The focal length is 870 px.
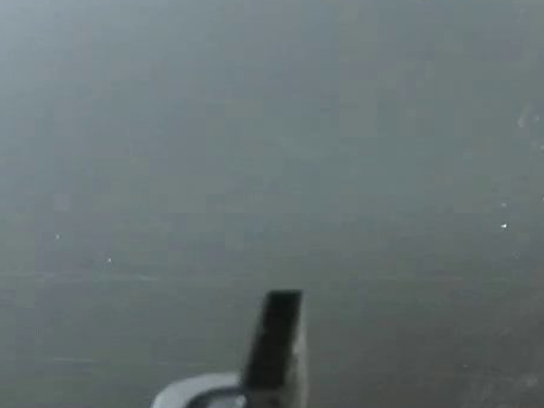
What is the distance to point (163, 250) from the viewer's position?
1.755 ft

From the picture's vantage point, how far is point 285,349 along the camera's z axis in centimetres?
13.3

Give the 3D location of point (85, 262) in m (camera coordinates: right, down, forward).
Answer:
(-0.110, 0.035, 0.542)

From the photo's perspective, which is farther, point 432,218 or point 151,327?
point 151,327

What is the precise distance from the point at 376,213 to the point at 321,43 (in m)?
0.104

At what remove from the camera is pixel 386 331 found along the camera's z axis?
0.538m

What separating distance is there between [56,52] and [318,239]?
18.1cm

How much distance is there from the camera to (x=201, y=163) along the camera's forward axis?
517mm

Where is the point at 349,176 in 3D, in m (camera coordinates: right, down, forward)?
(0.046, -0.016, 0.510)

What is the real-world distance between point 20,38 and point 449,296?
28.8cm

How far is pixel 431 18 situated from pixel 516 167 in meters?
0.100

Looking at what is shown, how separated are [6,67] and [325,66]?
0.583ft

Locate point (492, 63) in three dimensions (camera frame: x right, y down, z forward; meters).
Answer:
(0.124, -0.079, 0.484)

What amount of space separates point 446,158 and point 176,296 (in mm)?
184

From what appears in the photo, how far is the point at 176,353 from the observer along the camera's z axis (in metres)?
0.555

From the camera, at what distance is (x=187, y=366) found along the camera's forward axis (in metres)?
0.557

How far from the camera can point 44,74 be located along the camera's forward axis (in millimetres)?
511

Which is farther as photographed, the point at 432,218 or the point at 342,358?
the point at 342,358

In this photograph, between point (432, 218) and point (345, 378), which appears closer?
point (432, 218)

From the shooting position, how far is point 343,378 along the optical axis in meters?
0.550

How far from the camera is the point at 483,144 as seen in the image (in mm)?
497
